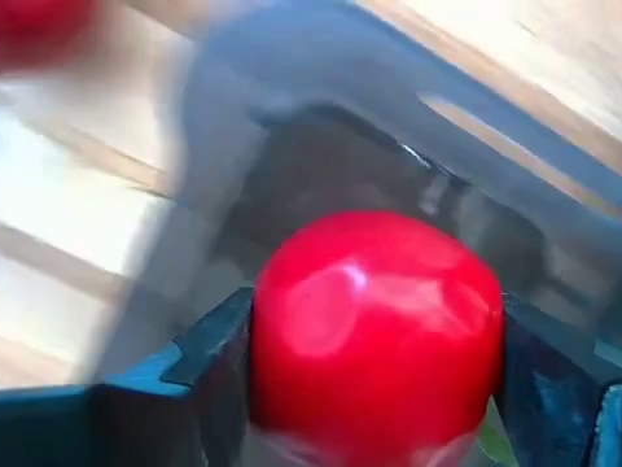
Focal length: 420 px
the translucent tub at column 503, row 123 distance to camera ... 14.3 centimeters.
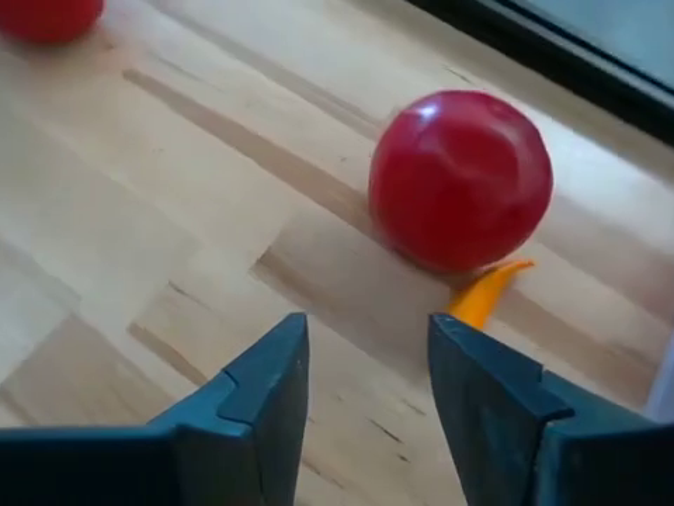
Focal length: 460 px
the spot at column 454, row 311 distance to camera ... 18.3 centimeters.
